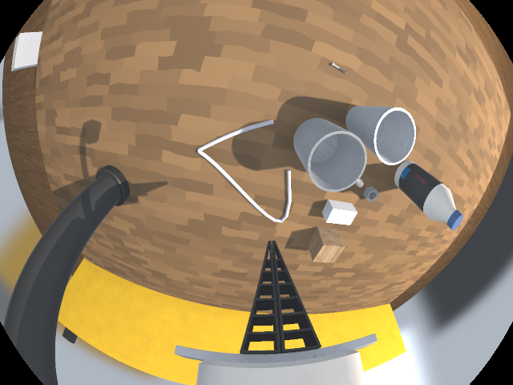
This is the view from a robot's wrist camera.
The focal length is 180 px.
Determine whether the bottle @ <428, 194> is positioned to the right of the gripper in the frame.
yep
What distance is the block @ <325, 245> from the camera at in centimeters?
29.9 centimeters
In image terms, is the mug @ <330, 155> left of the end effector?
nope
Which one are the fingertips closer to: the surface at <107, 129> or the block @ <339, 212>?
the block @ <339, 212>
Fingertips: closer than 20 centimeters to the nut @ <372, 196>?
nope
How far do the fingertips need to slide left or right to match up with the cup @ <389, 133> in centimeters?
17.2 centimeters right
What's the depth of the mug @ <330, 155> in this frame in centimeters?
25.9 centimeters
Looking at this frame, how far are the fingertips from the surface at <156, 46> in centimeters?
30.4 centimeters
